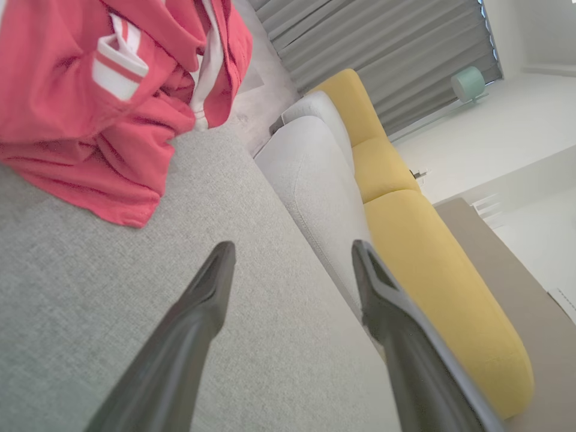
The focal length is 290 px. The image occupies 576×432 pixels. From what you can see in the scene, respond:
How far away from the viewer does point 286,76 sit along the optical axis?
10.631 ft

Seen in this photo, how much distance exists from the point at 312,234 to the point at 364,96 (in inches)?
101.89

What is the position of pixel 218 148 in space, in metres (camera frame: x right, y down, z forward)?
(-0.077, -0.075, 0.329)

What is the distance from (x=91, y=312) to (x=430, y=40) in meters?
3.941

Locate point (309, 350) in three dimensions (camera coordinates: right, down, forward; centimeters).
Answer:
(2.2, 13.8, 29.5)

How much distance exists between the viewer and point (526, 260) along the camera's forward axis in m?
1.543

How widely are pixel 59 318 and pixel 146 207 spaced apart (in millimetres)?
77

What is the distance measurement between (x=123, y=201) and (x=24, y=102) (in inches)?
2.83

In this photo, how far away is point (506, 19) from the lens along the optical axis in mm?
2941

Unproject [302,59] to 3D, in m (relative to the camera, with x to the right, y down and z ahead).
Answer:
(0.161, -1.778, 3.381)

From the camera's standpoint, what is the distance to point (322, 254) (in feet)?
2.165

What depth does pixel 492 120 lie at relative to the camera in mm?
2498

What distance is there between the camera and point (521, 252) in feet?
5.216

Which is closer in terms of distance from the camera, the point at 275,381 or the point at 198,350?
the point at 198,350

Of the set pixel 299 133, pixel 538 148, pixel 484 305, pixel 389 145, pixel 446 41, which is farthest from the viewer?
pixel 446 41

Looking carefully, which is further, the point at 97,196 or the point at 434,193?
the point at 434,193

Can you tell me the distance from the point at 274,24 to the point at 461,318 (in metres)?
3.464

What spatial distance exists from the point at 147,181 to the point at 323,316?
10.60 inches

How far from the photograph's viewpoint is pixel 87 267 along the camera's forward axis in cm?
14.9

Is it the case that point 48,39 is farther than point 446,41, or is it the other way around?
point 446,41

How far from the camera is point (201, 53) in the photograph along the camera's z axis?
0.649 feet

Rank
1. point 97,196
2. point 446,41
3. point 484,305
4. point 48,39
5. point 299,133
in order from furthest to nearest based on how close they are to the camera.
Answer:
point 446,41 → point 299,133 → point 484,305 → point 97,196 → point 48,39

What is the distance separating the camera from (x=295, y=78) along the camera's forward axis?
3475mm
